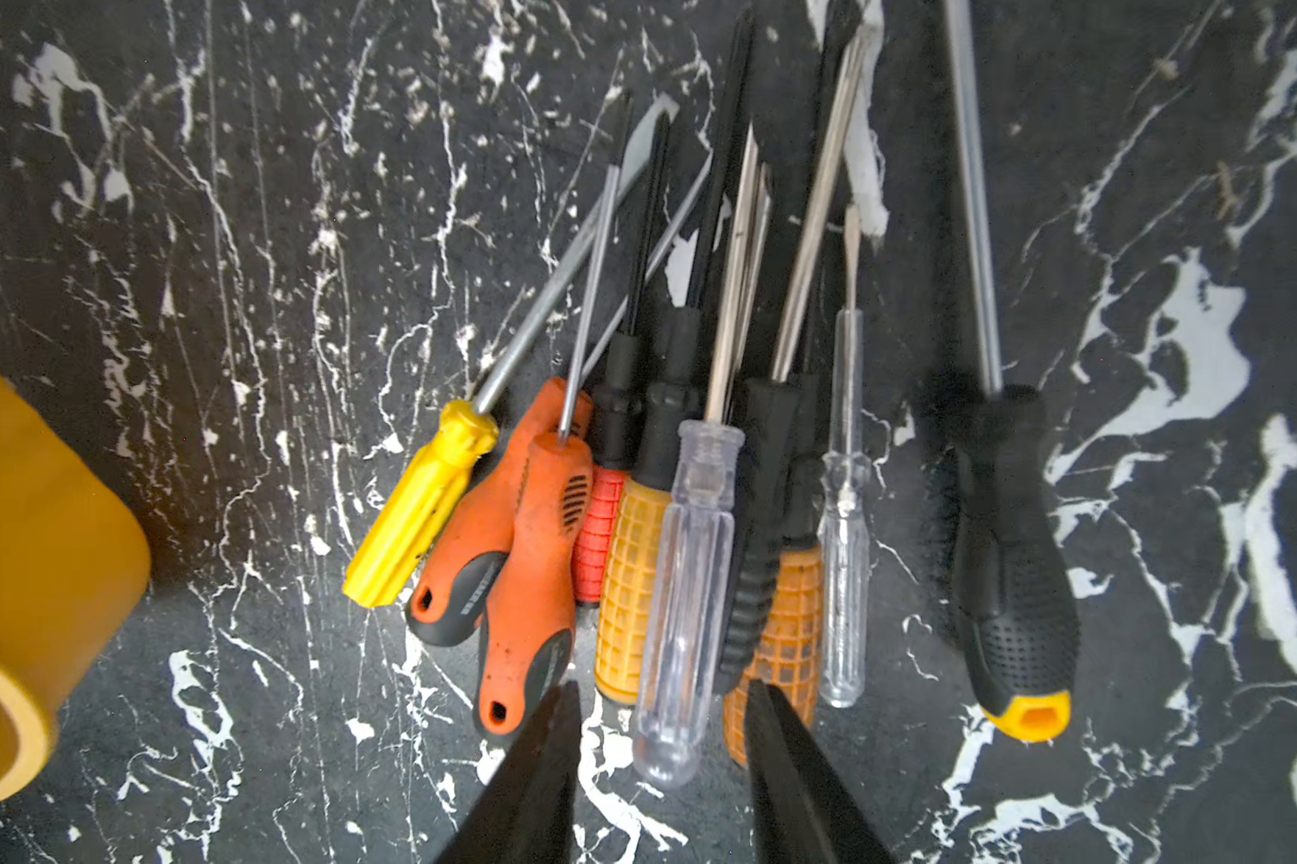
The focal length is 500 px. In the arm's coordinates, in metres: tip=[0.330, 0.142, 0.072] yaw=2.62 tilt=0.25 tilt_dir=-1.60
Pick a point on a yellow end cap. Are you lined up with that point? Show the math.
Yellow end cap: pixel (1035, 719)
Going straight down, the gripper lands at: (676, 663)
Error right in the picture ≈ 0.091 m
Error up in the picture ≈ -0.026 m
Picture right, in the arm's axes = (cos(yaw), sin(yaw)) = (cos(2.62), sin(2.62)) = (-0.867, 0.498)
Picture up, in the arm's axes = (-sin(yaw), cos(yaw)) = (-0.498, -0.867)
Move = error right × picture right + error up × picture up = 0.091 × (-0.867, 0.498) + (-0.026) × (-0.498, -0.867) = (-0.066, 0.068) m
Goal = tip + move = (0.330, 0.142) + (-0.066, 0.068) = (0.264, 0.210) m
Length of the move = √((-0.066)² + 0.068²) = 0.095 m
Lined up (within 0.02 m)? 0.095 ≥ 0.02, so no
